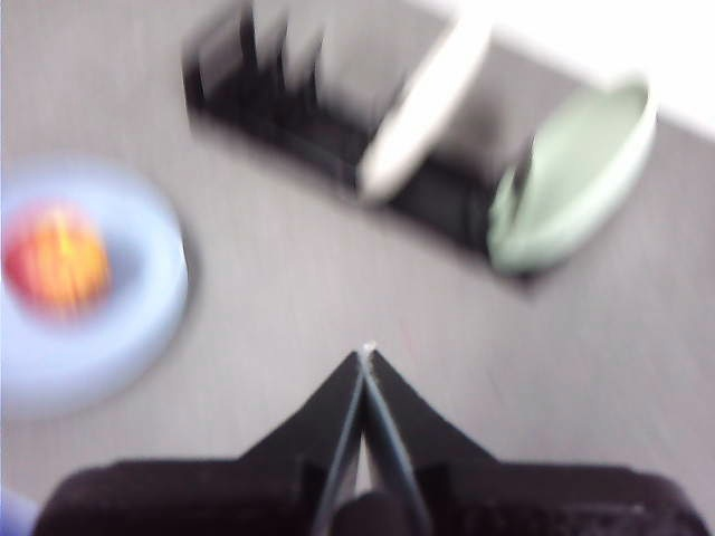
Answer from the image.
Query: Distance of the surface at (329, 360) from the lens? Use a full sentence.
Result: The z-distance from the camera to the surface at (329, 360) is 446 mm.
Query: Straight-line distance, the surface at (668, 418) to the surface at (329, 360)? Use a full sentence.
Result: The surface at (668, 418) and the surface at (329, 360) are 329 mm apart.
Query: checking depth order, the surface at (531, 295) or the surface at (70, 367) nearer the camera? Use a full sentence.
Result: Of the surface at (70, 367) and the surface at (531, 295), the one nearer the lens is the surface at (70, 367).
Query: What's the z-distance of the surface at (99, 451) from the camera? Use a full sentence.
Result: The surface at (99, 451) has a depth from the camera of 369 mm.
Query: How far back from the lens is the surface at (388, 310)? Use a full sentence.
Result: The distance from the camera to the surface at (388, 310) is 484 mm.
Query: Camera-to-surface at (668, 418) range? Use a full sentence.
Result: Seen from the camera, the surface at (668, 418) lies at a depth of 483 mm.
